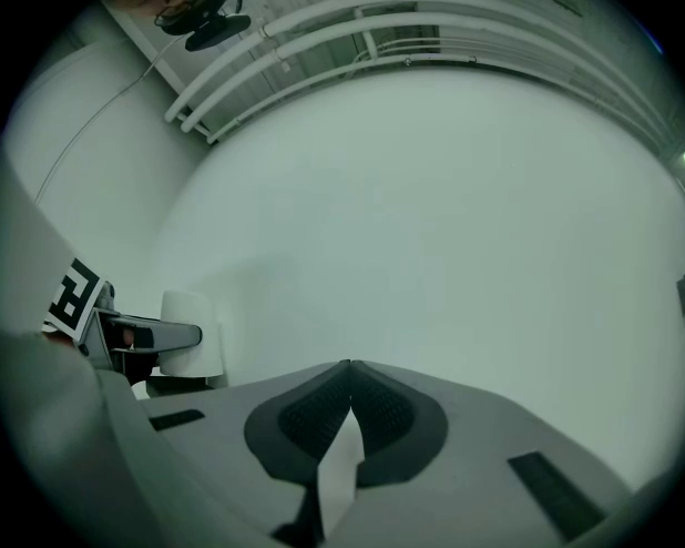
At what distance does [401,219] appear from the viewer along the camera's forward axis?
0.205 m

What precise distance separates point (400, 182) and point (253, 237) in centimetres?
27.2

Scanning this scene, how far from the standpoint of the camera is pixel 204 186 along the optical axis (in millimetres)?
590

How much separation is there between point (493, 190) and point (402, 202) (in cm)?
14.3

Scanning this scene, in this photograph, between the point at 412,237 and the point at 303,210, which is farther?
the point at 303,210

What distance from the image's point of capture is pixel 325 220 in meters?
0.246

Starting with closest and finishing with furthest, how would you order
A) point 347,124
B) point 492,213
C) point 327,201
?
point 492,213, point 327,201, point 347,124

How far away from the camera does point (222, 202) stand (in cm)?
42.0

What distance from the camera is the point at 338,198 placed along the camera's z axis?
0.256 meters

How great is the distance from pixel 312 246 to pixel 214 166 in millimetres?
948

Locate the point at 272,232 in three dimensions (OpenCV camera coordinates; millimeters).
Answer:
(-123, -72, 277)

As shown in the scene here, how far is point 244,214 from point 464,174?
0.433 meters

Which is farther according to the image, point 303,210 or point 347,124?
point 347,124

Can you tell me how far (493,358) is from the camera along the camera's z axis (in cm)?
11.6

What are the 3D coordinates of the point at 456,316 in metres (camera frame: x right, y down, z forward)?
(0.112, 0.043, 0.144)

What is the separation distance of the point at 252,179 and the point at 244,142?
0.556 metres

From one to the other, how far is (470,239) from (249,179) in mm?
537

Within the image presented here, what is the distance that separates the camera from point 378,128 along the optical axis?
1.052 ft

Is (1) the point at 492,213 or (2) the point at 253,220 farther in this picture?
(2) the point at 253,220

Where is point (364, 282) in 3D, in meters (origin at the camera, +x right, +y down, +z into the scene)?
(0.025, 0.010, 0.190)

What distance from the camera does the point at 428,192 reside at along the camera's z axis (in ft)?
0.685

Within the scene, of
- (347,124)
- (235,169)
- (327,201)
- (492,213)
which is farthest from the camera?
(235,169)

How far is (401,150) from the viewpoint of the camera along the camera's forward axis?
0.861 ft
